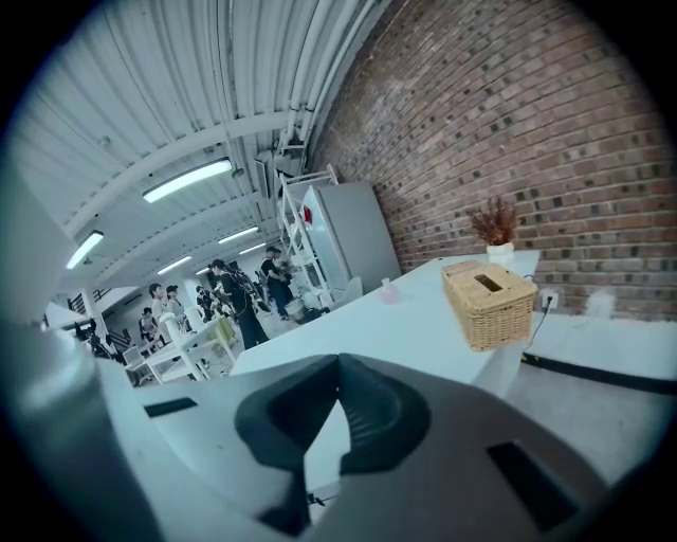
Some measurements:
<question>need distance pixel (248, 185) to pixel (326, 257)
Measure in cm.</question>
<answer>269.7</answer>
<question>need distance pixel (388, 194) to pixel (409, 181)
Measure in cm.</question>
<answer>24.9</answer>
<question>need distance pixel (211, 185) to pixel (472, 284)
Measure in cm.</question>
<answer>348.7</answer>
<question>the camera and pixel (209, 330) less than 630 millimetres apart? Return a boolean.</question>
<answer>false</answer>
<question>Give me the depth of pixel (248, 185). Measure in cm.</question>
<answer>270.9</answer>
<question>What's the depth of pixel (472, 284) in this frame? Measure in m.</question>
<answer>0.285</answer>
